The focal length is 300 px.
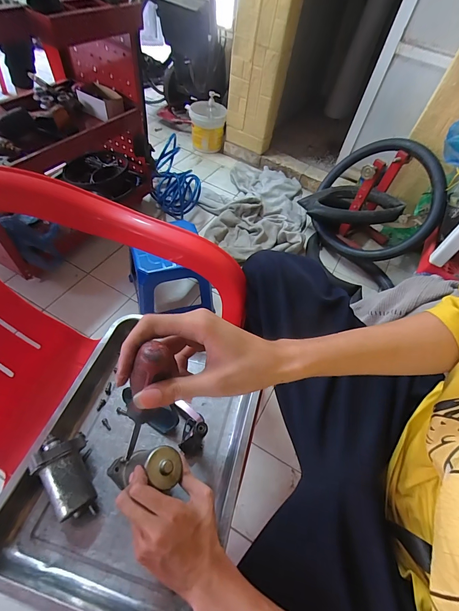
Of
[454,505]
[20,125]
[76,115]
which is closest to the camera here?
[454,505]

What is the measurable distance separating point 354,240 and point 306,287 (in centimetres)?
113.4

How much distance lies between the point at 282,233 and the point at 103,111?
84.0cm

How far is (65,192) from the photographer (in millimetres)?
452

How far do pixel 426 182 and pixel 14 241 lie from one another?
1.682 metres

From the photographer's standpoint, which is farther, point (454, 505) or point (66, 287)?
point (66, 287)

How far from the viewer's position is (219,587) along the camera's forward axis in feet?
0.981

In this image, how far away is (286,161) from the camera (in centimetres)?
174.4

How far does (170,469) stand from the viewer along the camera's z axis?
1.171 feet

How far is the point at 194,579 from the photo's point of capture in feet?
1.002

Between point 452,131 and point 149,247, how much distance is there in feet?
2.777

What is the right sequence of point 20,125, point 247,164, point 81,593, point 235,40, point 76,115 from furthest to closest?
point 247,164 > point 235,40 > point 76,115 > point 20,125 > point 81,593

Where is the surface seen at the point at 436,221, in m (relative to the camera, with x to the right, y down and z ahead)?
(0.794, -0.322, 1.153)

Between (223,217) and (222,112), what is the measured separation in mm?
782

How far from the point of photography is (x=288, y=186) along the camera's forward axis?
1.617 m

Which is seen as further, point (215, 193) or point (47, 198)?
point (215, 193)

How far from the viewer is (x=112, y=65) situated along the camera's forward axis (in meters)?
1.108

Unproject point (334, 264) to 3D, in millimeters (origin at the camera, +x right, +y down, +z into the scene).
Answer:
(474, -185, 1362)

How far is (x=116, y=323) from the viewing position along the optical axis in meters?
0.558

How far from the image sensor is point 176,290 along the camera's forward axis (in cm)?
114.4

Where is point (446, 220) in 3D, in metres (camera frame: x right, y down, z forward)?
(0.830, -0.325, 1.150)

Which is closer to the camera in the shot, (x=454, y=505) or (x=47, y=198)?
(x=454, y=505)

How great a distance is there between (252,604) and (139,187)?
1.418 metres
